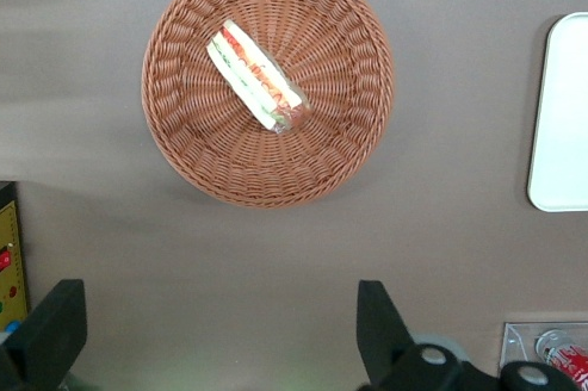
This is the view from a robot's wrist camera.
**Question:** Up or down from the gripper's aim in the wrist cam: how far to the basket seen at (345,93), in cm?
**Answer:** 4.0 up

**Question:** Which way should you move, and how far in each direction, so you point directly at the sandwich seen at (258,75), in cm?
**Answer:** 1.3 to the right, then 6.4 up

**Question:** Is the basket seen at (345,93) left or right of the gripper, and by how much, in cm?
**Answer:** 12.2 to the right

